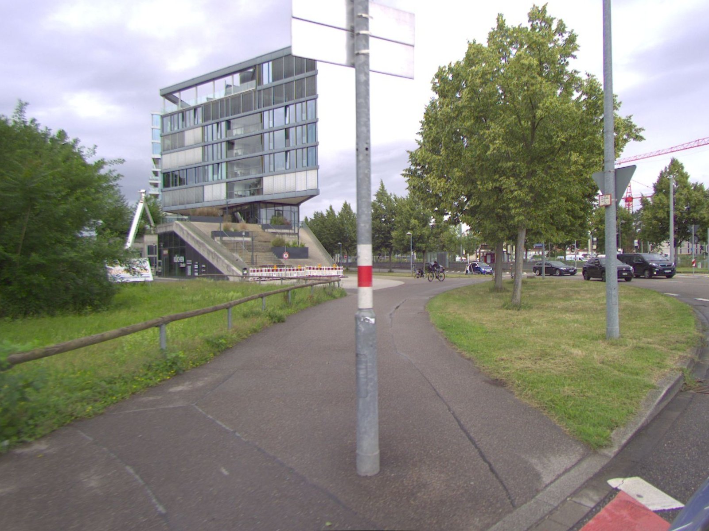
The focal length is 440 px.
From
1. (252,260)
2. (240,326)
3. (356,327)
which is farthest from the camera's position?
(252,260)

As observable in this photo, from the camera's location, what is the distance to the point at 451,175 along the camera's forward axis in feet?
48.8

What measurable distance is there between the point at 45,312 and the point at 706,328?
57.0 feet

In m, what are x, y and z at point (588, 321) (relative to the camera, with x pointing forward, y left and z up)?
(9.82, -5.32, -1.23)

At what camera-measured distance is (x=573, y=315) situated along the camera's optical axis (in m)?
11.3

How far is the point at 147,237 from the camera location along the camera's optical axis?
76460 millimetres

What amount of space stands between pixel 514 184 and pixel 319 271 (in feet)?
101

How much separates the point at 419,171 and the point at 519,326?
45.5ft

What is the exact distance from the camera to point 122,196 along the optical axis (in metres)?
81.3

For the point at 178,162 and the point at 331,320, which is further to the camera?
the point at 178,162

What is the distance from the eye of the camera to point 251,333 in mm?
9368

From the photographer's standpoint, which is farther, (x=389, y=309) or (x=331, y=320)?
(x=389, y=309)

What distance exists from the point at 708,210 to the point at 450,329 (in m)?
63.1

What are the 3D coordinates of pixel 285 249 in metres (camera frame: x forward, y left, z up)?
(46.25, 7.17, 1.59)

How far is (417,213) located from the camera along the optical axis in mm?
55641

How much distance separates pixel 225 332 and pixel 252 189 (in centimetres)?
6129

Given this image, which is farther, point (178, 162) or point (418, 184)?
point (178, 162)

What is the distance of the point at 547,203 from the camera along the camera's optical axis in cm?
1268

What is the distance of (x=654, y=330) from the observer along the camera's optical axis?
8.25m

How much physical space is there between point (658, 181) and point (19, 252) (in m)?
72.4

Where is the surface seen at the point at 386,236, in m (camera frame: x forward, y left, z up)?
(65.64, -4.75, 4.17)

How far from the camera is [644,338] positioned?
743 cm

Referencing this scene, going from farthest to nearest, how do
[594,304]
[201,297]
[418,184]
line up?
[418,184] > [201,297] > [594,304]
